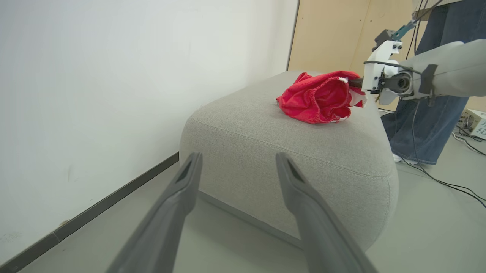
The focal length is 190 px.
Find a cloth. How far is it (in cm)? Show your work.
Location: (316, 101)
Endpoints: (320, 75), (322, 123)
Size in pixels = sqrt((322 - 320)^2 + (123 - 75)^2) = 48 px
Physical size ≈ 11.1 cm
Depth = focal length * physical size / size in pixels = 190 * 11.1 / 48 = 43.9 cm
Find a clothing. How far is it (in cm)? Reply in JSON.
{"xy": [434, 116], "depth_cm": 74.2}
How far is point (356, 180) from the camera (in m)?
0.351
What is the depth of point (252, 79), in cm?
130.4
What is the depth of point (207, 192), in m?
0.543
